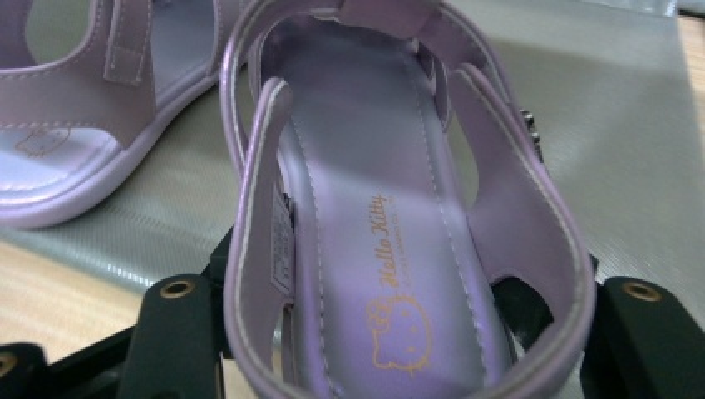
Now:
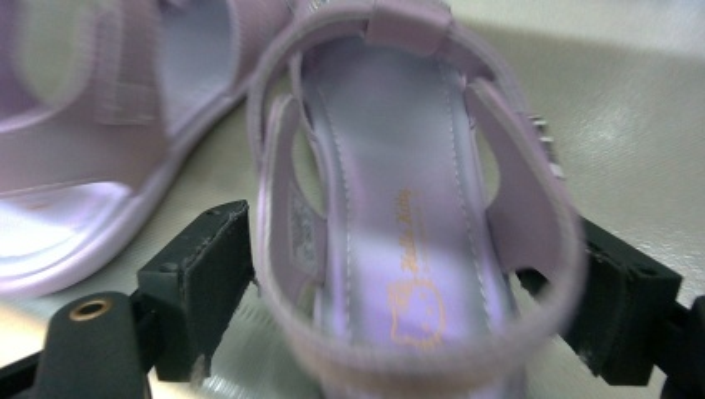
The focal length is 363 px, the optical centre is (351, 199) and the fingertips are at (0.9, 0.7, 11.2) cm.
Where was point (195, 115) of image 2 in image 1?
[177, 89]
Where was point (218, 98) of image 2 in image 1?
[198, 77]
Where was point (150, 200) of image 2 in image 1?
[135, 156]
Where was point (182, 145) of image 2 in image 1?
[165, 113]
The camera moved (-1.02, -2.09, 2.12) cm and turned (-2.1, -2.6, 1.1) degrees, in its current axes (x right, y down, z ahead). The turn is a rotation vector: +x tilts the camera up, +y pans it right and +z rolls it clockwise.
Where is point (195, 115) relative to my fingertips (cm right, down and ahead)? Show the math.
In image 1: (177, 89)
Lens distortion: small
With the camera's turn undone = (177, 89) rotated by (2.1, 2.6, -1.1) degrees = (193, 80)
Parallax in y = 80 - 115 = -35 px
Pixels from centre = 80 - 199 = -119 px
Depth = (focal length × move down - pixels from centre × move ahead) / parallax = (363 × (-2.09) - (-119) × 2.12) / (-35) = (-758.67 - (-252.28)) / (-35) = -506.39 / (-35) = 14.5 cm
Right of the camera = (x - centre x) × depth / focal length = (195 - 351) × 14.5 / 363 = -6.2 cm
Down from the camera = (y - centre y) × depth / focal length = (115 - 199) × 14.5 / 363 = -3.4 cm
From the fingertips = (right, down, depth) - fingertips = (-6.2, -3.4, 14.5) - (0.9, 0.7, 11.2) = (-7.1, -4.1, 3.3) cm
Would closing now pinch that exact spot? no
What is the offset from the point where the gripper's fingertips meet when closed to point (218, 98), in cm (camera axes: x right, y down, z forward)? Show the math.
In image 1: (198, 77)
Lens distortion: small
With the camera's turn undone = (198, 77) rotated by (2.1, 2.6, -1.1) degrees = (213, 67)
Parallax in y = 67 - 98 = -31 px
Pixels from centre = 67 - 199 = -132 px
Depth = (focal length × move down - pixels from centre × move ahead) / parallax = (363 × (-2.09) - (-132) × 2.12) / (-31) = (-758.67 - (-279.84)) / (-31) = -478.83 / (-31) = 15.4 cm
Right of the camera = (x - centre x) × depth / focal length = (218 - 351) × 15.4 / 363 = -5.6 cm
Down from the camera = (y - centre y) × depth / focal length = (98 - 199) × 15.4 / 363 = -4.3 cm
From the fingertips = (right, down, depth) - fingertips = (-5.6, -4.3, 15.4) - (0.9, 0.7, 11.2) = (-6.5, -5.0, 4.2) cm
Would closing now pinch that exact spot? no
